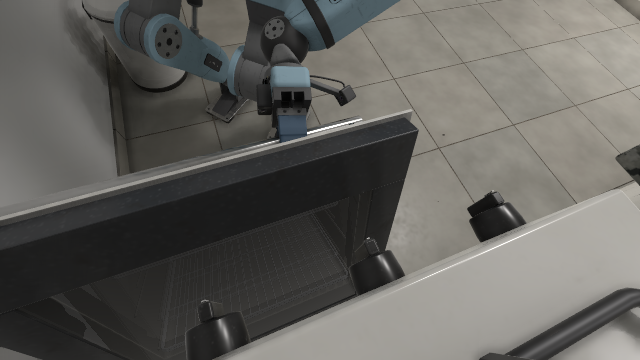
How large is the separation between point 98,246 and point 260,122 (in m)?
1.028

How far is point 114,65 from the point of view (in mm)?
1303

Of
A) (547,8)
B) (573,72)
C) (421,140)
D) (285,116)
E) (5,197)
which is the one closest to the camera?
(285,116)

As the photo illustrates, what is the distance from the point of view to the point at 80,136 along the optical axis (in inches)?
33.45

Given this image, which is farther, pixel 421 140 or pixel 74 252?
pixel 421 140

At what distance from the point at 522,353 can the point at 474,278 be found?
3.9 centimetres

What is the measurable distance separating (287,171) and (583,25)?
259.9 cm

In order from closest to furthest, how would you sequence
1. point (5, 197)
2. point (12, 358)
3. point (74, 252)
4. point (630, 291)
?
1. point (630, 291)
2. point (74, 252)
3. point (12, 358)
4. point (5, 197)

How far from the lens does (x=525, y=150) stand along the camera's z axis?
4.437 feet

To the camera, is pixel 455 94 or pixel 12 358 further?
pixel 455 94

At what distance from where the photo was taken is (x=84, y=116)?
2.986 ft

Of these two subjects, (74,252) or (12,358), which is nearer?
(74,252)

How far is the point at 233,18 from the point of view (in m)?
1.562

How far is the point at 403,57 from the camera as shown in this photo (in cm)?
156.0

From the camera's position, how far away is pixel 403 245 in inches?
42.60

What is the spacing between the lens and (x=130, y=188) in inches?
11.96

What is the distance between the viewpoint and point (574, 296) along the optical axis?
16.0cm

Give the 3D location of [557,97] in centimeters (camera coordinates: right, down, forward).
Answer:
(130.9, -45.5, 154.2)

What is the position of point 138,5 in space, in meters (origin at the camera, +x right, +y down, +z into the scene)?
(-0.459, -0.442, 0.708)

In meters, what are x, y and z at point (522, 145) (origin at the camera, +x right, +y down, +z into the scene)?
(0.987, -0.168, 1.365)

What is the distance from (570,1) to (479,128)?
5.114 feet

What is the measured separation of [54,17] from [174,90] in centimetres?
44.6

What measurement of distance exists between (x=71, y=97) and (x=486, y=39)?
2.064 metres
